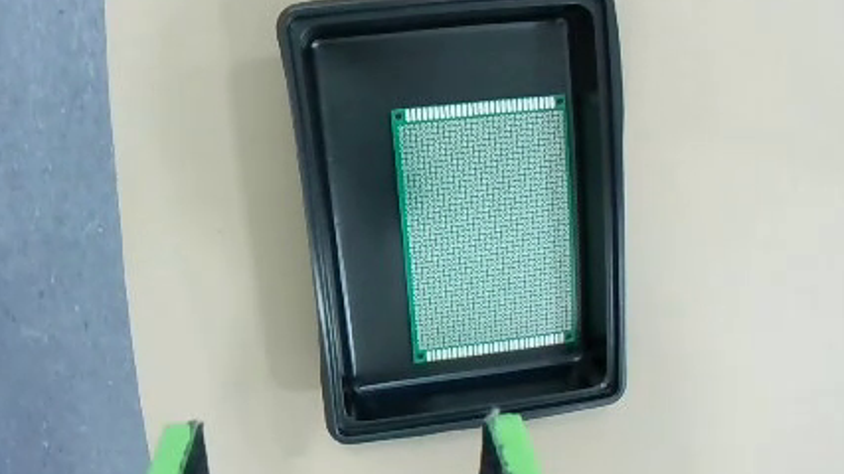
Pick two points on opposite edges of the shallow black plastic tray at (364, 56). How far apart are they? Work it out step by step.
Physical span ~ 13.3 cm
Opposite edges: (310, 224), (622, 186)
Apparent span = sqrt((622 - 310)**2 + (224 - 186)**2) = 314 px
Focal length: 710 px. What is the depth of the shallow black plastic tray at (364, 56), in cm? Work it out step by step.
Distance = focal length * physical span / apparent span = 710 * 13.3 / 314 = 30.1 cm
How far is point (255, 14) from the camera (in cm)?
29.6
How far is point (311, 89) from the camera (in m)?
0.285
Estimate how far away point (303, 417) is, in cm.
34.2
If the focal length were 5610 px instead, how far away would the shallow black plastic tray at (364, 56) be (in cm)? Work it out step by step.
Distance = focal length * physical span / apparent span = 5610 * 13.3 / 314 = 237.6 cm
